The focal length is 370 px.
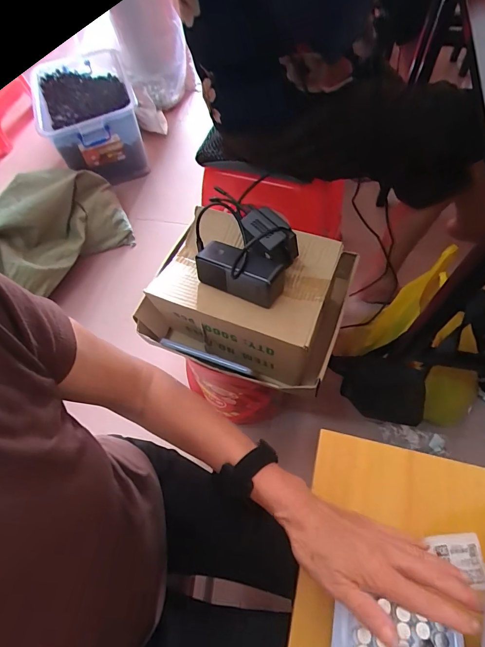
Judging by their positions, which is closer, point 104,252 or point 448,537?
point 448,537

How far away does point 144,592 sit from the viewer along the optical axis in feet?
1.285

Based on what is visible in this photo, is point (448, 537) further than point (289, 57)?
No

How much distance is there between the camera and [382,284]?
1037 mm

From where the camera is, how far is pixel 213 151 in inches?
27.67

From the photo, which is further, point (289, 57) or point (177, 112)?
point (177, 112)

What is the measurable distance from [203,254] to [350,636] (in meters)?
0.458

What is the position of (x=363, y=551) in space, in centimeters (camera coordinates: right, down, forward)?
(10.1, 19.1, 30.9)

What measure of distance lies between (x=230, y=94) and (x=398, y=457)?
58.1 cm

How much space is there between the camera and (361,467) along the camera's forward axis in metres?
0.438

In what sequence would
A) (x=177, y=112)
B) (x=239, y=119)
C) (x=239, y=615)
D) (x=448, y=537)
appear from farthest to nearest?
(x=177, y=112) → (x=239, y=119) → (x=239, y=615) → (x=448, y=537)

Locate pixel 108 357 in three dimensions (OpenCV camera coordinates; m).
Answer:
(-0.121, 0.031, 0.334)

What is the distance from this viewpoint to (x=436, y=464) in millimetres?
425

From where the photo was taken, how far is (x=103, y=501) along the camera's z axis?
305 mm

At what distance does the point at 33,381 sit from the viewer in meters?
0.252

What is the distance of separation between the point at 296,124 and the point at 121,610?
0.686 metres

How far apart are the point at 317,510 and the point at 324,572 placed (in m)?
0.047

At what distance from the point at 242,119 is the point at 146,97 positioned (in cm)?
84.7

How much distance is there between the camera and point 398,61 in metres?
1.439

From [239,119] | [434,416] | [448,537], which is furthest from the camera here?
[434,416]

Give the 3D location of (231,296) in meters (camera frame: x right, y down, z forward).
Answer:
(-0.017, -0.041, 0.563)

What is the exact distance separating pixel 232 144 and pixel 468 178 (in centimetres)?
46.0

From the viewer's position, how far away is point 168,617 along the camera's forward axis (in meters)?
0.467
